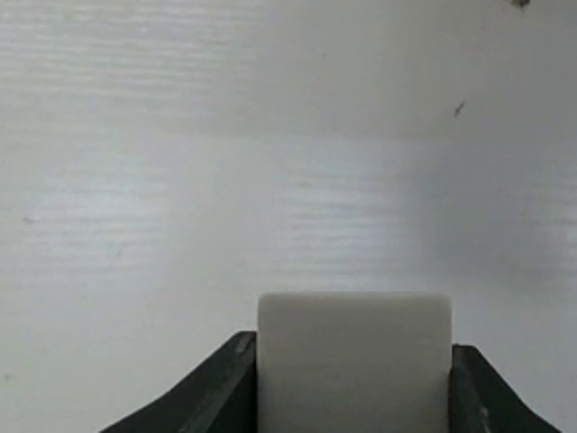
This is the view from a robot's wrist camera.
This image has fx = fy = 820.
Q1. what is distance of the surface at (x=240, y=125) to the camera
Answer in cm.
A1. 21.3 centimeters

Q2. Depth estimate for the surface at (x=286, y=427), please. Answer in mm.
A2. 126 millimeters

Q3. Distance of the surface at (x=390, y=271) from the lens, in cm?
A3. 22.8 centimeters

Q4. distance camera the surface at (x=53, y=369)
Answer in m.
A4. 0.254 meters

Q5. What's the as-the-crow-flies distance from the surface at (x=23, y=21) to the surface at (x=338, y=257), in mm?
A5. 98 millimeters

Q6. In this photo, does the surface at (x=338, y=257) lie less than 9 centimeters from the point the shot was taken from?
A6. no

